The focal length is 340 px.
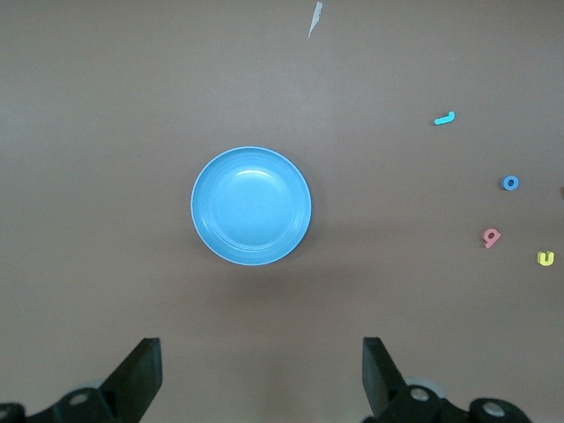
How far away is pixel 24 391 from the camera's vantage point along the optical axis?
2.116 feet

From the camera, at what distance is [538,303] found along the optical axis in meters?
0.61

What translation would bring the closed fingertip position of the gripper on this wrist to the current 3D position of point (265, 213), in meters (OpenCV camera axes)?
(-0.022, -0.065, 0.415)

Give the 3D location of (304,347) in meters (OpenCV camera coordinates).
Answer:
(0.036, 0.243, 0.626)

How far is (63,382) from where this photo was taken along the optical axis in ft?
2.11

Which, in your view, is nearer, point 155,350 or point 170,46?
point 155,350

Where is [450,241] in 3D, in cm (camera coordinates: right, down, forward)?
(28.8, 4.6, 59.0)

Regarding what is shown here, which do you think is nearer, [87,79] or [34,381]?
[87,79]

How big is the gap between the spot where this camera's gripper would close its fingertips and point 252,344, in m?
0.50

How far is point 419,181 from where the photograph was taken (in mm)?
572

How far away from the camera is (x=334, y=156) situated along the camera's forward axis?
56.6cm

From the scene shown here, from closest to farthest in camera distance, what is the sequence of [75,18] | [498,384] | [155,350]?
[155,350] → [75,18] → [498,384]

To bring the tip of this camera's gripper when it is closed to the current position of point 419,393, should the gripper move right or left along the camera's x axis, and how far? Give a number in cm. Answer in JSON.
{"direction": "right", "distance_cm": 5.1}

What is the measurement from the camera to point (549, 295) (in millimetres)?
606

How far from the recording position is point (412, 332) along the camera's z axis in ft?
2.03

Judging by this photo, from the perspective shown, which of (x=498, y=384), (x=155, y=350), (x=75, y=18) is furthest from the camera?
(x=498, y=384)

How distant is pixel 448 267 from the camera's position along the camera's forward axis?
59.8 centimetres

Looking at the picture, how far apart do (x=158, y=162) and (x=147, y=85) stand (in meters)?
0.12

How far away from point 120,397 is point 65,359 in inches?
26.16

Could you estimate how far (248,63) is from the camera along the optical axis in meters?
0.54

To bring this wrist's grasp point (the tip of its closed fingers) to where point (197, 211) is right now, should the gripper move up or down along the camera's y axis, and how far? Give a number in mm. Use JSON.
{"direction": "up", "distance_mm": 69}

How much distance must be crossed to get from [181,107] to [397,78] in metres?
0.35

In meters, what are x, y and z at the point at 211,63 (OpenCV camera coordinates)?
(-0.116, -0.241, 0.542)

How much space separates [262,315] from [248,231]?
0.517 feet

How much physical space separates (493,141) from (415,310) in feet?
1.04

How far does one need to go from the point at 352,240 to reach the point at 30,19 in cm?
62.6
